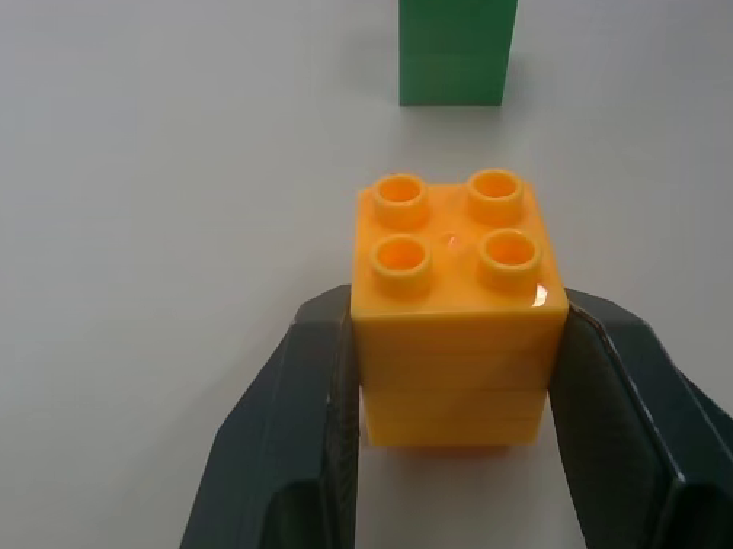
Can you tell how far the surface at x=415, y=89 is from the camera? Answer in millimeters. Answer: 182 millimeters
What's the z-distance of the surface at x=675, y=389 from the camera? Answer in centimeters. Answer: 6 centimeters
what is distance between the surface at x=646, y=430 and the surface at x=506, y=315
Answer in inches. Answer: 1 inch
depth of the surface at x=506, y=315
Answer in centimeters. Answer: 8 centimeters
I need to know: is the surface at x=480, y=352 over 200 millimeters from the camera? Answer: No
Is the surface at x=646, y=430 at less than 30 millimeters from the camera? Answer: No
